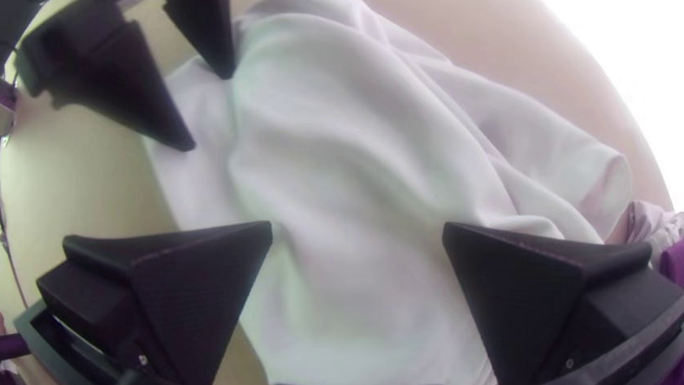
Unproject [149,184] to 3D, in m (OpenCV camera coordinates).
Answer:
(-0.143, -0.001, 0.173)

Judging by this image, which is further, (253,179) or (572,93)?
(572,93)

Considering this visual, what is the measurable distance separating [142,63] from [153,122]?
0.106 ft

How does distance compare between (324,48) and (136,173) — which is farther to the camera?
(136,173)

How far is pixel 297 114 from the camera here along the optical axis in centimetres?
14.3

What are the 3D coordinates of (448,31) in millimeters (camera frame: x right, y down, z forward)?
(88, -132, 191)

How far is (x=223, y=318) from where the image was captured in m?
0.075

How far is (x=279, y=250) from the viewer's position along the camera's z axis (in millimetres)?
148

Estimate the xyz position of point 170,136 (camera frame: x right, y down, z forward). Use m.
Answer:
(-0.096, -0.028, 0.132)

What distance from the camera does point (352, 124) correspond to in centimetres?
14.1

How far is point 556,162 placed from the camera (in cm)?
13.8

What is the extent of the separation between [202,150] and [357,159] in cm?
9.8

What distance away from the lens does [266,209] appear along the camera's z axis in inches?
5.71

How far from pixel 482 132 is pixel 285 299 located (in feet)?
0.501

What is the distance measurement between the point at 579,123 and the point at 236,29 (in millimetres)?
303

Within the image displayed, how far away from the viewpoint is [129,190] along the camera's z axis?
172 mm

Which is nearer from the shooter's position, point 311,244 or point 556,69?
point 311,244

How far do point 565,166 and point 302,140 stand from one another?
6.41 inches

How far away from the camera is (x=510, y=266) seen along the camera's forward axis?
6.2 centimetres

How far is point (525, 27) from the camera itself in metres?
0.196

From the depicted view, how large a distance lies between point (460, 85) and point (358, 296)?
0.457 ft
